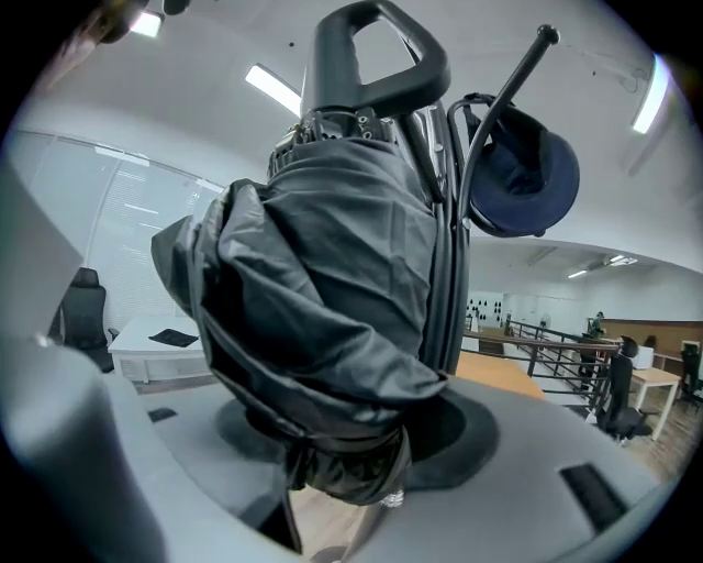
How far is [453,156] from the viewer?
15.0cm

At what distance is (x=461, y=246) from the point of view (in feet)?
0.46

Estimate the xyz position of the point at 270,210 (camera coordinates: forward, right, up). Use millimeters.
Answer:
(73, -40, 35)

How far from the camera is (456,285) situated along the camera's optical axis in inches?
5.50

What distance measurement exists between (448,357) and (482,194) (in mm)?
181

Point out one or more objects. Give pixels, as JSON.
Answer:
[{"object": "navy hat", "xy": [527, 176]}]

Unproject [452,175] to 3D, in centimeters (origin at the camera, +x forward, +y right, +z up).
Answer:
(14.9, 10.9, 11.8)

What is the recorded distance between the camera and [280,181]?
0.08 meters

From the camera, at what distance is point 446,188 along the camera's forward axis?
0.15 metres

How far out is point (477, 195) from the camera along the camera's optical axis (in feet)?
0.48

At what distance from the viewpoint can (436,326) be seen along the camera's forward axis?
14.2 cm

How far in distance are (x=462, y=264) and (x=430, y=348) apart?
0.09m

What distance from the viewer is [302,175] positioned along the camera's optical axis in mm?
73
